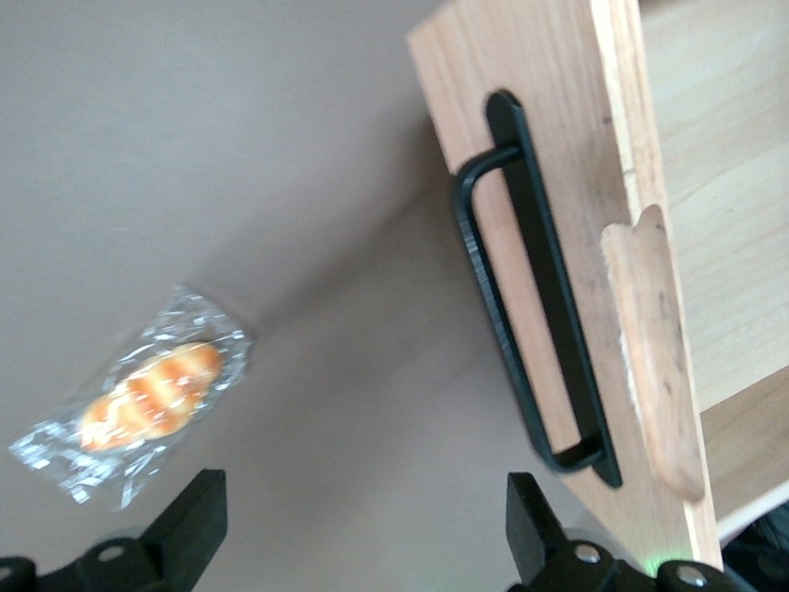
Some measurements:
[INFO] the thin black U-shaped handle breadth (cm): 3.9
